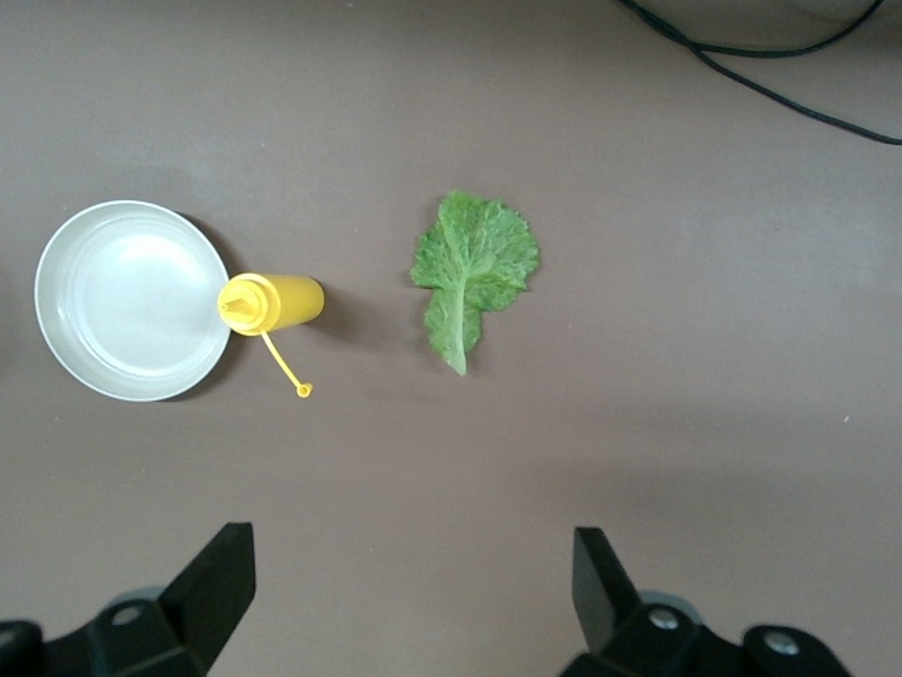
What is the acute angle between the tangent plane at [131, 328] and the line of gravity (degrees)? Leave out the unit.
88

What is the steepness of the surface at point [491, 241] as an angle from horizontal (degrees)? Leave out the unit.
12

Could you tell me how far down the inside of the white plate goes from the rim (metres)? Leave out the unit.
0.019

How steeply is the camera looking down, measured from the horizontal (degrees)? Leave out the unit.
83

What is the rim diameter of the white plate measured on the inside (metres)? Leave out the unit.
0.183

